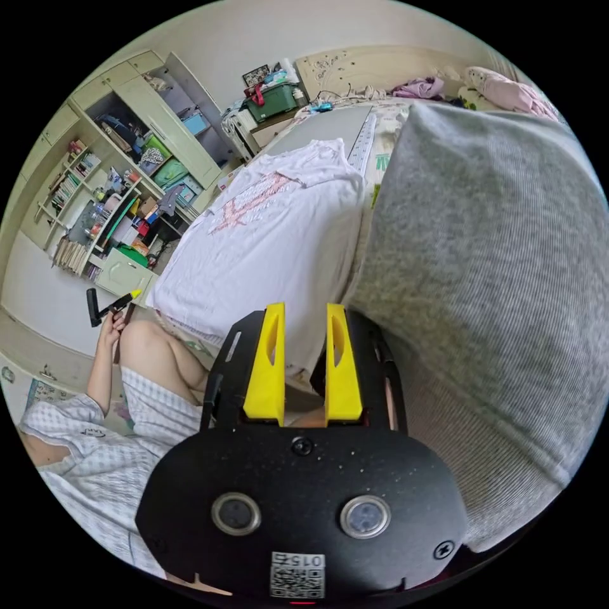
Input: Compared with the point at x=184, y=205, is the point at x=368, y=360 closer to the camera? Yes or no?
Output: yes
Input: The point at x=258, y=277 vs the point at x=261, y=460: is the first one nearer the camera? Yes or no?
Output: no
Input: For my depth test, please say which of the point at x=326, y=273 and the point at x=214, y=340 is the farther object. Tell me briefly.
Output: The point at x=214, y=340 is further.
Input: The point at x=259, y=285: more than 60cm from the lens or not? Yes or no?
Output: no
